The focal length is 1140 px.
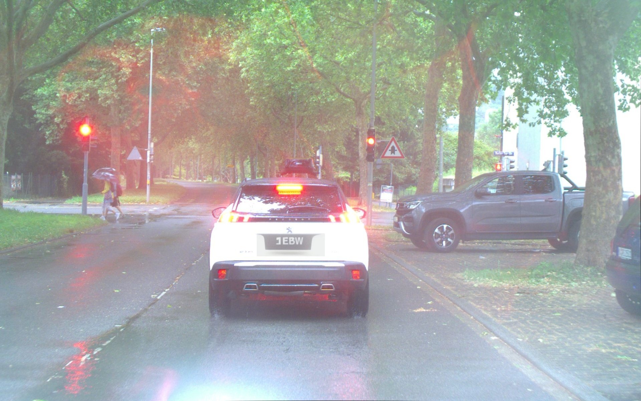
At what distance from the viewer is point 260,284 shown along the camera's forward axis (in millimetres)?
11996

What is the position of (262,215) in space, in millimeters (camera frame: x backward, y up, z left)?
(-12051, -201, 590)

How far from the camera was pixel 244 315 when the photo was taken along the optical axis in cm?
1218

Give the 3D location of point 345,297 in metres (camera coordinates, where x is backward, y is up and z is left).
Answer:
(-12.07, -1.06, -0.29)

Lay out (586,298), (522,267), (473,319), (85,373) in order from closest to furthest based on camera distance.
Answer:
1. (85,373)
2. (473,319)
3. (586,298)
4. (522,267)

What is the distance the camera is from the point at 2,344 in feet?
34.3

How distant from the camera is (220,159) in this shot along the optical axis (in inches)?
472

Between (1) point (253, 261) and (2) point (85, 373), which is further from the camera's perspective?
(1) point (253, 261)

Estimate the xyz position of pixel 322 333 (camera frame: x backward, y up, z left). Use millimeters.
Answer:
(-11815, -1407, -41)

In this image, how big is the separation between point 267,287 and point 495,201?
1368 centimetres

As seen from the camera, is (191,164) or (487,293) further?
(487,293)

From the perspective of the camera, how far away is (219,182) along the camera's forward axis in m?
11.9

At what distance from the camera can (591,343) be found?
11.0 metres

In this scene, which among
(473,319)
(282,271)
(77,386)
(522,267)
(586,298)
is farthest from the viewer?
(522,267)

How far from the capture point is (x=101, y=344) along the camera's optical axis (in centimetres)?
1056

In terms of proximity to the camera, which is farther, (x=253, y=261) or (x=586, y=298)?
(x=586, y=298)

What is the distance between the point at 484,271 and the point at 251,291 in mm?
8525

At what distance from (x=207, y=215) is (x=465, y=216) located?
13755 mm

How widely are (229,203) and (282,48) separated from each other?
44.8m

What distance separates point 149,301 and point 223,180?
9.42ft

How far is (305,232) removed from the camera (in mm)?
11941

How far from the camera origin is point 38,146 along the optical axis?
79.6 m

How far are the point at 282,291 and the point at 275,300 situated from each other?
136 millimetres
